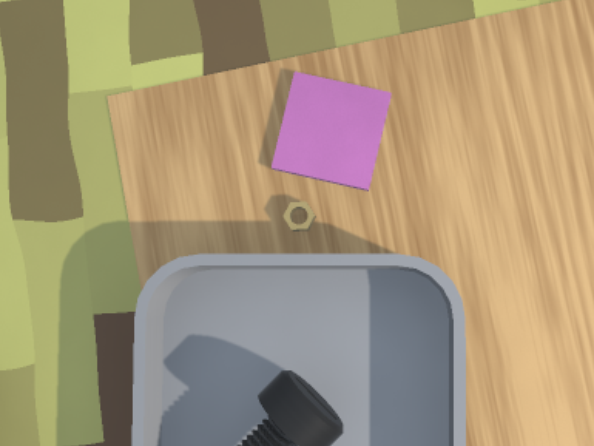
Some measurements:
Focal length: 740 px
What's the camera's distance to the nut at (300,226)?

About 34.4cm

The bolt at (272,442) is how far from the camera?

About 31.1cm

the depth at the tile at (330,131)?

About 34.9cm

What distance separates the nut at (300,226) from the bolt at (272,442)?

About 9.8cm

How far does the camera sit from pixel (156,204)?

About 36.1cm

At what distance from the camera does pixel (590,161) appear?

About 33.7cm

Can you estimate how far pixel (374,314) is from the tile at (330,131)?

About 8.7cm

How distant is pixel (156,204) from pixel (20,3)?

About 12.1cm

